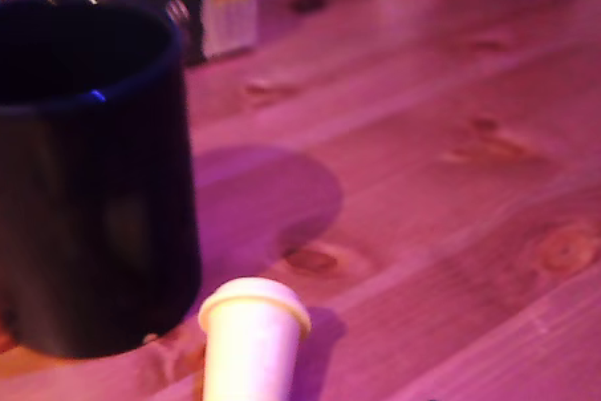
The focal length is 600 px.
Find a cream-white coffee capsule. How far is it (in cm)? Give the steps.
Pixel: (248, 357)
Opposite edges: (204, 366), (294, 370)
Size in pixels = sqrt((294 - 204)**2 + (370 - 366)**2) = 90 px
Actual size ~ 2.8 cm
Depth = focal length * actual size / size in pixels = 600 * 2.8 / 90 = 18.7 cm
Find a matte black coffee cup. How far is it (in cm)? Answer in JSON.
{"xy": [51, 165], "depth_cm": 15.7}
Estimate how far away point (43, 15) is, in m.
0.201
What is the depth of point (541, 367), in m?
0.211
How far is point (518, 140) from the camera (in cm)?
31.7
